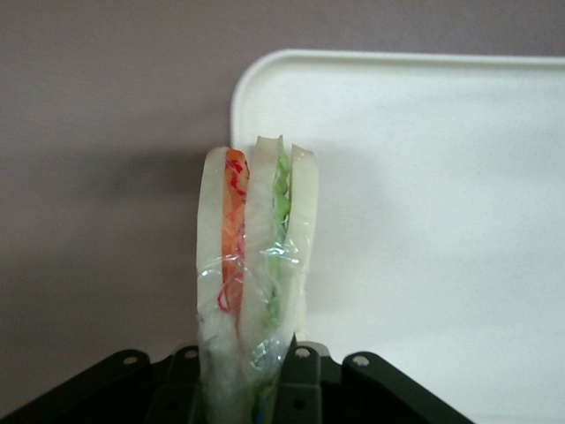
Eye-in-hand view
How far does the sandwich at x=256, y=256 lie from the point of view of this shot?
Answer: 11.9 cm.
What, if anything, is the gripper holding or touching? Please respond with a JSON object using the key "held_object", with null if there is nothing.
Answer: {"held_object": "wrapped sandwich"}
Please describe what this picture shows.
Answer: A black gripper holds a sandwich in clear wrapping with red and green fillings near the edge of a white tray on a grey-brown surface.
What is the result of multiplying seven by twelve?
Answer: Seven multiplied by twelve is eighty-four.
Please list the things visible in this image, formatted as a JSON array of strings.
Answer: ["sandwich in clear wrapping", "white tray", "black gripper", "grey-brown surface"]
